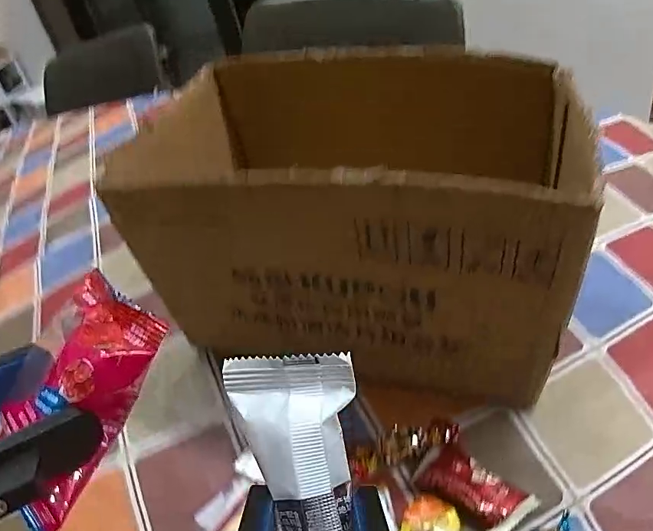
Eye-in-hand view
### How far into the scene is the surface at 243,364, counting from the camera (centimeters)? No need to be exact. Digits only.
12

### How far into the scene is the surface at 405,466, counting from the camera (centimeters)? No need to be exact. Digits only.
24

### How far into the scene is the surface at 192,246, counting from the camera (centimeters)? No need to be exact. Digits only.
23

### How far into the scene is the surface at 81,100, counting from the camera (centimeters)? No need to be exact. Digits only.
90

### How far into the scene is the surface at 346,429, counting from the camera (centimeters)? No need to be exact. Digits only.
26

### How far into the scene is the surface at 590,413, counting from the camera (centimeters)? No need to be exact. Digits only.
24

